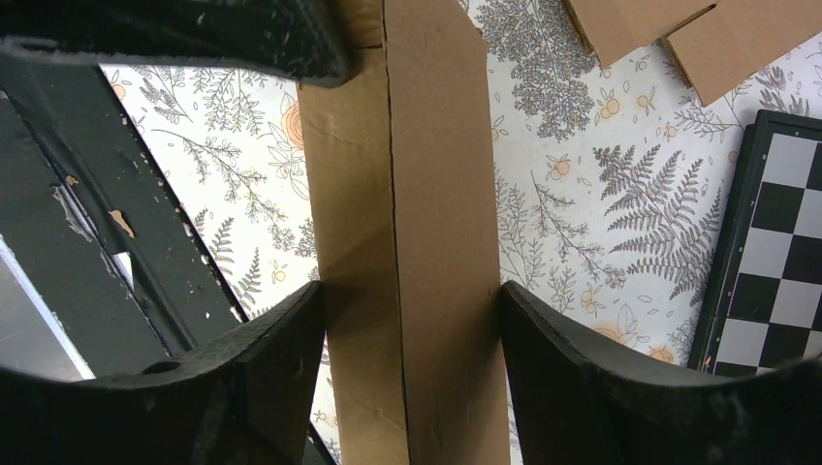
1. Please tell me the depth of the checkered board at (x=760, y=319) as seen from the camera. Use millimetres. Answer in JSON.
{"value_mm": 326}
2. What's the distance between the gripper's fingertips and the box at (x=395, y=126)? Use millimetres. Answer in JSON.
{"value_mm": 64}
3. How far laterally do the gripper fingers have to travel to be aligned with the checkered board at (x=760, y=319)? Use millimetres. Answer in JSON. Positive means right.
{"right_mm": 272}
